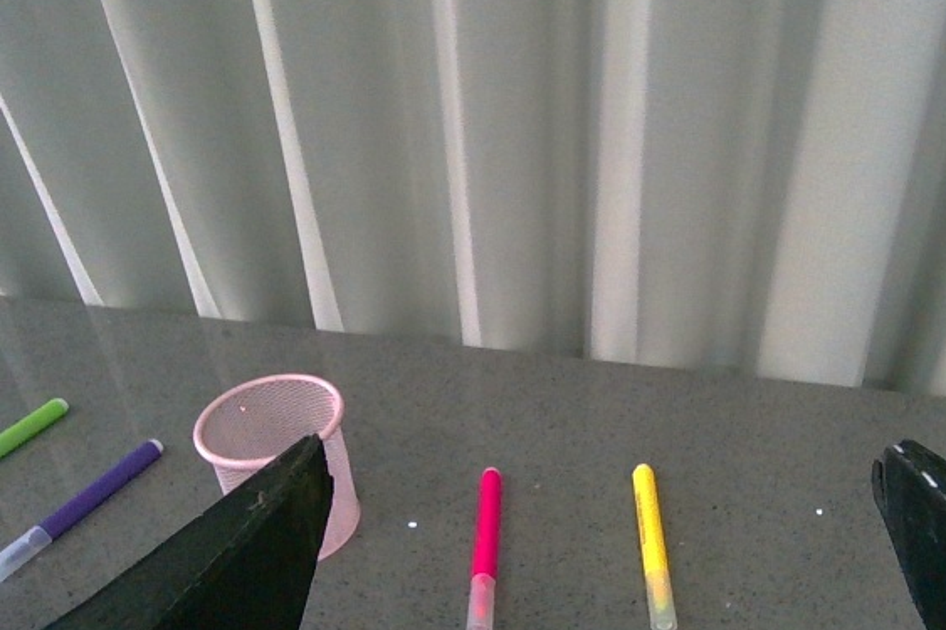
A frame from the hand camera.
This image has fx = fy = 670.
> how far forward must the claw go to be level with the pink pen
9.3 inches along the approach axis.
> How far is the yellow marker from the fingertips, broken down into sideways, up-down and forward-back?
Estimate: 2.6 inches to the right, 11.3 inches down and 9.3 inches forward.
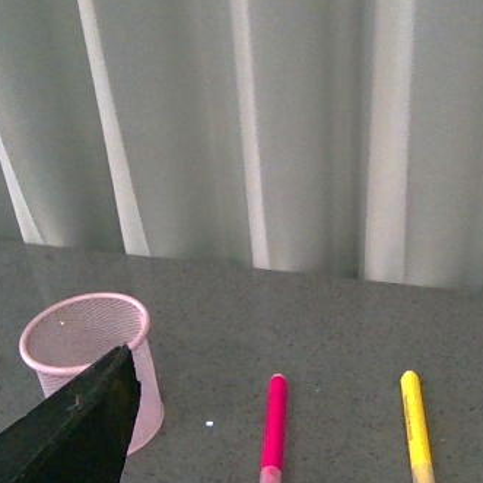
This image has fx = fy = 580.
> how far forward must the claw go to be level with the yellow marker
9.3 inches along the approach axis.
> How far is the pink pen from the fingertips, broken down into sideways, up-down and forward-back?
Estimate: 1.7 inches to the left, 11.3 inches down and 9.2 inches forward.
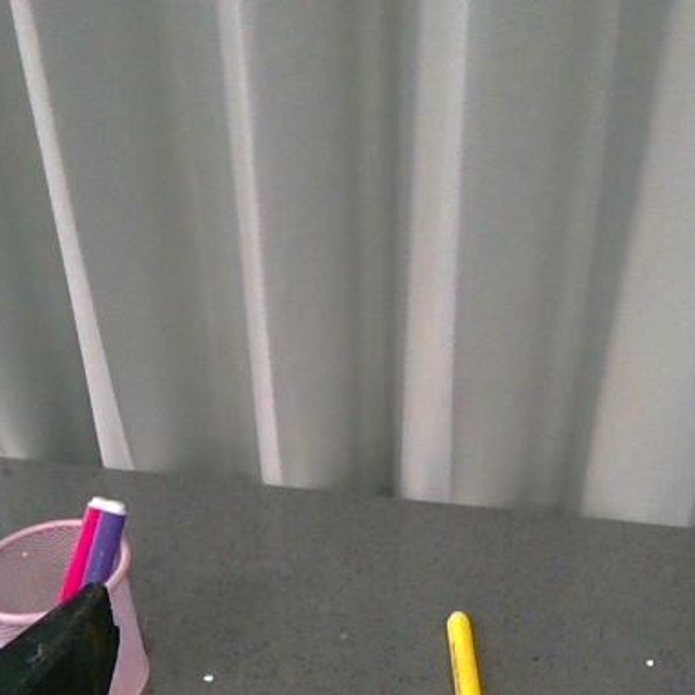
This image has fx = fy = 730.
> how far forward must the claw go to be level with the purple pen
10.3 inches along the approach axis.
